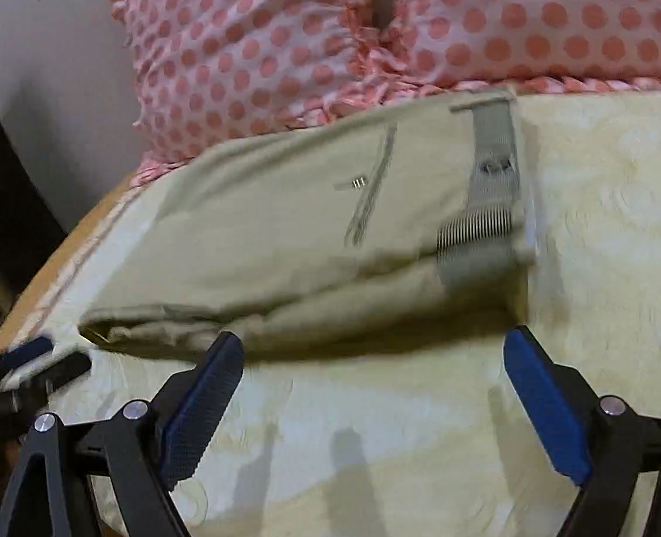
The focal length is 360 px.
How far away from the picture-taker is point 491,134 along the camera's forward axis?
0.672 feet

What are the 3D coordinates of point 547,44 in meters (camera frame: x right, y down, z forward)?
(0.212, -0.221, 0.262)

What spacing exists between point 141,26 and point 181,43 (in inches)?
4.58

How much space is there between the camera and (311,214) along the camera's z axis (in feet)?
0.732

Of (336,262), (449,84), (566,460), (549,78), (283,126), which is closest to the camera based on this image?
(566,460)

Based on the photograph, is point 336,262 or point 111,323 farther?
point 111,323

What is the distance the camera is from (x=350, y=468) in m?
0.124

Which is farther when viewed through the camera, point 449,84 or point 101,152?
point 101,152

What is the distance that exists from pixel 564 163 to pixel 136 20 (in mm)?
647

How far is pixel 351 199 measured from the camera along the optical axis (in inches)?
8.64

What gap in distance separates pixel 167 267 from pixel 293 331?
0.126 m

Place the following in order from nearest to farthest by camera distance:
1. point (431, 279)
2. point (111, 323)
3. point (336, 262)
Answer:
point (431, 279) → point (336, 262) → point (111, 323)

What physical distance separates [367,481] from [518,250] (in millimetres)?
101

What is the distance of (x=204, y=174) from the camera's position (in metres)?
0.355

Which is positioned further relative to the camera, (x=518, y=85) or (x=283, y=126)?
(x=283, y=126)

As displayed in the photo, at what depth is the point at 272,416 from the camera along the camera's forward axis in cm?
15.5

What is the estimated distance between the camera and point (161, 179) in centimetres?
54.0

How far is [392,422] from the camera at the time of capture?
0.433 feet

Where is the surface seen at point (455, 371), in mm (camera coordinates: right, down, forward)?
(49, 42, 136)

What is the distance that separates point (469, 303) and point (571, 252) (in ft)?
0.208

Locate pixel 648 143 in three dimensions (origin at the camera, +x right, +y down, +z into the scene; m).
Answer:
(0.223, -0.084, 0.170)

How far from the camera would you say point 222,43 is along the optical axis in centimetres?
41.1

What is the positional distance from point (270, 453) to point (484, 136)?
219 mm
